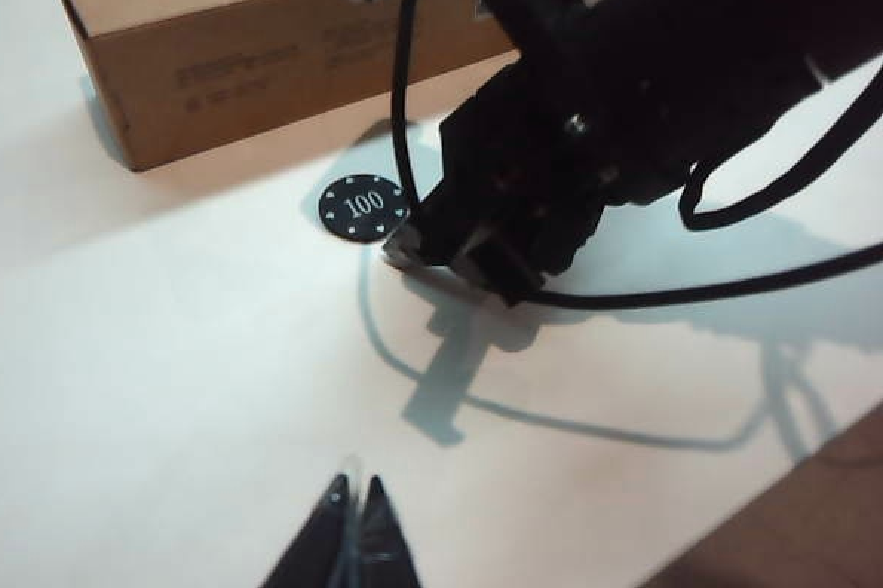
Which half of the picture (left or right) would you mask so that the part of the box at <215, 37> disappears? Answer: left
To set a cup down right next to the box at <215, 37>, which side of the image should it go on, right or left? Answer: left
